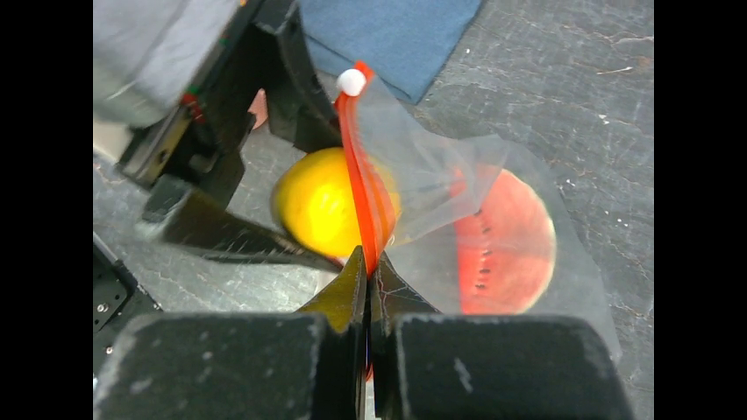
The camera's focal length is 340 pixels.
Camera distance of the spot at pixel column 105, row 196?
46.2 cm.
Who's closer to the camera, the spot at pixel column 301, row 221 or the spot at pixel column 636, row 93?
The spot at pixel column 301, row 221.
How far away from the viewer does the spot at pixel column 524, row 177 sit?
35.8 cm.
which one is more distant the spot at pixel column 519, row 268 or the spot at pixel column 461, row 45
The spot at pixel column 461, row 45.
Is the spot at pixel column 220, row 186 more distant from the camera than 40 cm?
Nope.
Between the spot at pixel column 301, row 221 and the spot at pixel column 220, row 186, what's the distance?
5.0 cm.
